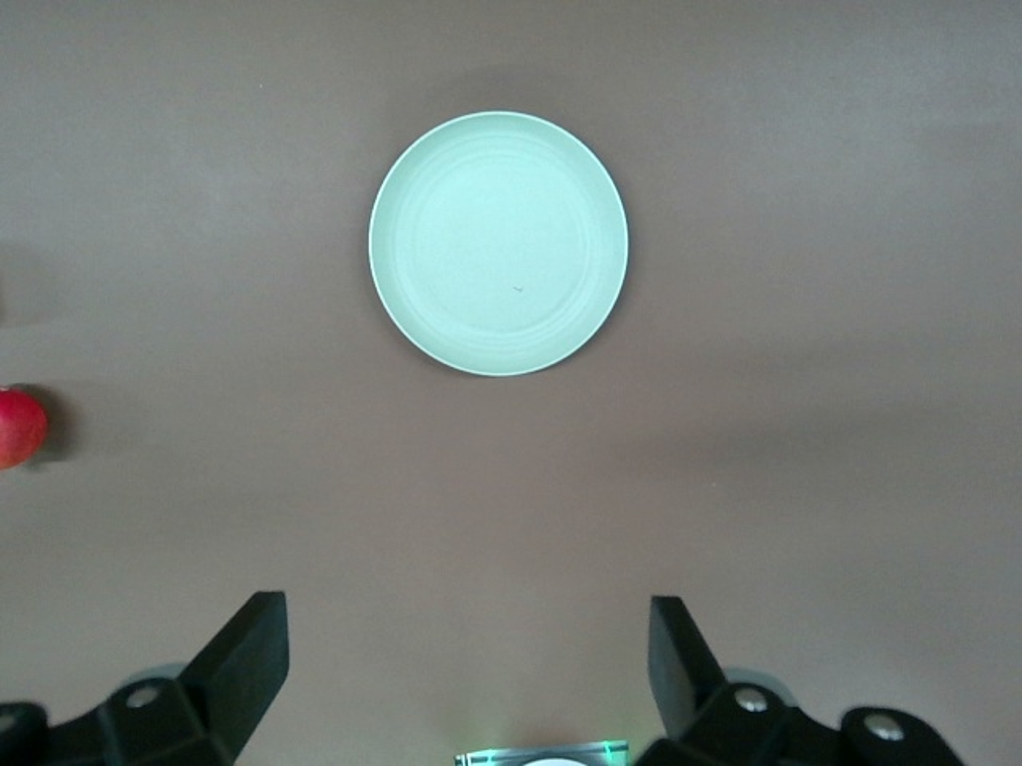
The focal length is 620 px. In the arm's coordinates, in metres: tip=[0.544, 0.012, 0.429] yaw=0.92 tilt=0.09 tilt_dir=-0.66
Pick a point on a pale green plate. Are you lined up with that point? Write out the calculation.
Pale green plate: pixel (499, 230)
Where the gripper would land: (499, 358)
Gap right in the picture: about 0.002 m
Gap up in the picture: about 0.115 m
Picture right, in the arm's axes = (cos(yaw), sin(yaw)) = (cos(0.92), sin(0.92)) = (0.606, 0.796)
Picture up, in the arm's axes = (-sin(yaw), cos(yaw)) = (-0.796, 0.606)
Move = gap right * picture right + gap up * picture up = 0.002 * (0.606, 0.796) + 0.115 * (-0.796, 0.606) = (-0.090, 0.071) m
Goal = tip + move = (0.544, 0.012) + (-0.090, 0.071) = (0.454, 0.083) m
Distance to move = sqrt((-0.090)^2 + 0.071^2) = 0.115 m
Lined up (within 0.02 m)? 0.115 >= 0.02, so no
